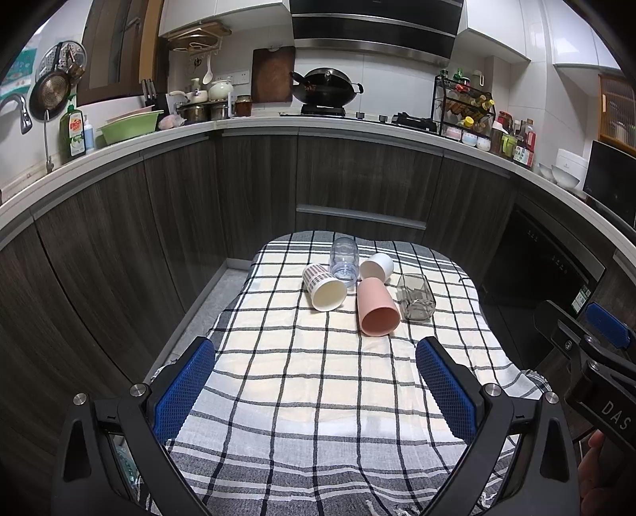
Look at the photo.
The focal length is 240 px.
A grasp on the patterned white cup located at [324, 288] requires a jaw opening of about seven centimetres.
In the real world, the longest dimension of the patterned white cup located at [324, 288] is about ten centimetres.
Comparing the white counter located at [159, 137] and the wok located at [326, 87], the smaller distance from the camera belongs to the white counter.
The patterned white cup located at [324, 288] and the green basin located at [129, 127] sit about one hundred three centimetres from each other.
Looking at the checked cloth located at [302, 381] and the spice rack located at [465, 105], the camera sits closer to the checked cloth.
